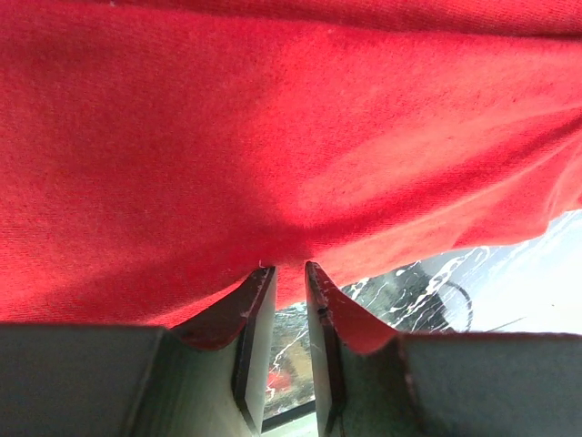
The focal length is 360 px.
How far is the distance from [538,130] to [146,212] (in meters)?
0.167

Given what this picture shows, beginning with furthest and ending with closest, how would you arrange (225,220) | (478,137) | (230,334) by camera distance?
(478,137), (225,220), (230,334)

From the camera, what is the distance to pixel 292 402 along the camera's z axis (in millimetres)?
322

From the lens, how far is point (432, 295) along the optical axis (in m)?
0.284

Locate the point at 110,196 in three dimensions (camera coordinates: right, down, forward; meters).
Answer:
(-0.048, -0.007, 0.093)

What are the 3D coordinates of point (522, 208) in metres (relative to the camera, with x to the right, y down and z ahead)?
(0.133, -0.008, 0.203)

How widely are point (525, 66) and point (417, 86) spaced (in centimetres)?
4.7

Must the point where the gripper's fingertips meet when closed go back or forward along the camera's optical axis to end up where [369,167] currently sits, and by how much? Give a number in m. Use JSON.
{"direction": "back", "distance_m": 0.018}

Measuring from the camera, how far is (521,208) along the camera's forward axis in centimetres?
20.3

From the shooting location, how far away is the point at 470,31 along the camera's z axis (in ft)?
0.355

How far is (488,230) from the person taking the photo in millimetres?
209

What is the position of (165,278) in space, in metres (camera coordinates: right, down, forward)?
(-0.044, 0.020, 0.123)

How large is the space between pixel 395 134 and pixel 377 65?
0.097 feet

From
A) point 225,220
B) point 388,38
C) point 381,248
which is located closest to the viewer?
point 388,38

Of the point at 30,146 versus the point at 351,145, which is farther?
the point at 351,145

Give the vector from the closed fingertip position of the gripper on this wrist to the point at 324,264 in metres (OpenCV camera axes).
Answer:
(0.016, 0.000, 0.012)

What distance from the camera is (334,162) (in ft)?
0.397

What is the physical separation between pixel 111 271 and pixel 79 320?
0.088ft

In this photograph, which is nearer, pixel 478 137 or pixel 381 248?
pixel 478 137

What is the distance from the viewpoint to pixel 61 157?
8.1 cm

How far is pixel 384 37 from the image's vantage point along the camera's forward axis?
95 millimetres

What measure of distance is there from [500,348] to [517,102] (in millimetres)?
134

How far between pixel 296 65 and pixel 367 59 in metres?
0.021

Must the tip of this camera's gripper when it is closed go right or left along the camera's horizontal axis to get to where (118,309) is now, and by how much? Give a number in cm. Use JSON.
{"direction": "left", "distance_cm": 6.0}

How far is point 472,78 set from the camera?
0.387 ft

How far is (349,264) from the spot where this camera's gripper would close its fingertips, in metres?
0.038

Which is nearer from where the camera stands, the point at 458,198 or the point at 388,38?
the point at 388,38
